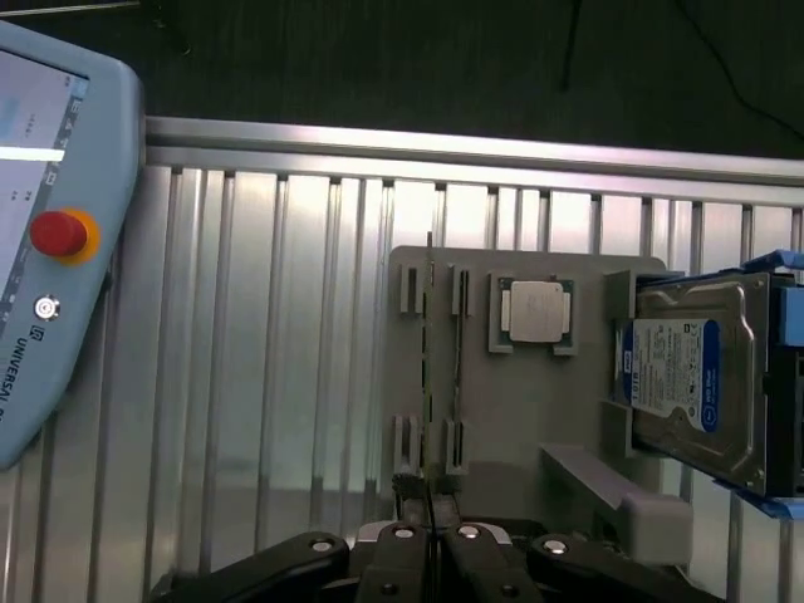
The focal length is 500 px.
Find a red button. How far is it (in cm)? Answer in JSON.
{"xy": [57, 233], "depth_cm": 30.7}
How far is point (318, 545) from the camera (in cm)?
9.9
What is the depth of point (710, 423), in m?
0.25
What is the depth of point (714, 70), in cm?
127.7
